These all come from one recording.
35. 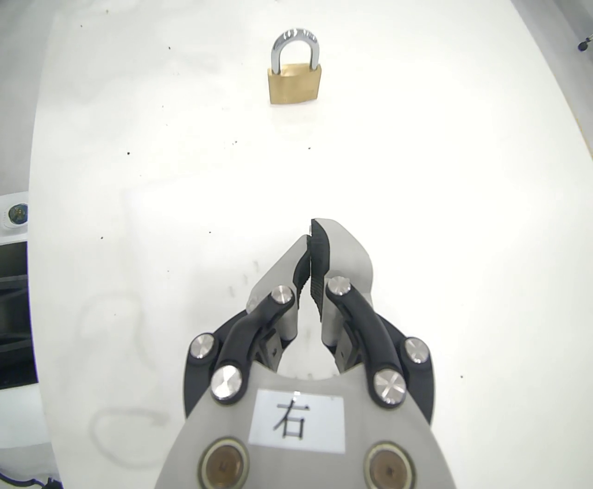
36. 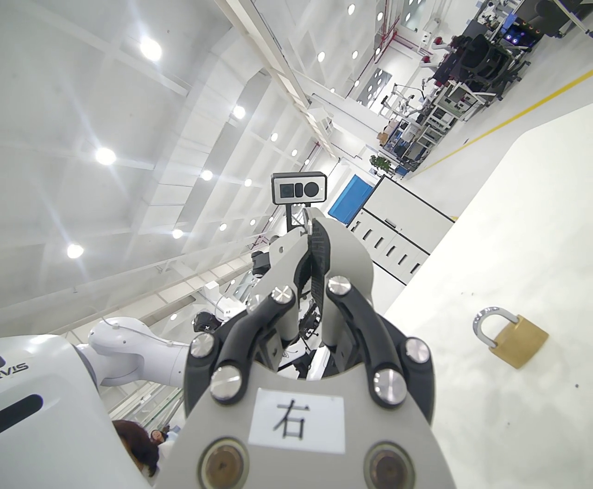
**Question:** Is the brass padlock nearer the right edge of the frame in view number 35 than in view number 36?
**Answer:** No

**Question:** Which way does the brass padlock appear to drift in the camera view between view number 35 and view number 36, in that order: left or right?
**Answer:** Right

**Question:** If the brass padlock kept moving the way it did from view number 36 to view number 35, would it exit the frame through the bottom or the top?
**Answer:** The top

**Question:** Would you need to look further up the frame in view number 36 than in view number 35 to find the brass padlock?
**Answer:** No

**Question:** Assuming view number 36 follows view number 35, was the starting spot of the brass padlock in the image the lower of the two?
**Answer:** No

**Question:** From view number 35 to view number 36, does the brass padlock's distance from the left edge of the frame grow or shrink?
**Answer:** Grow

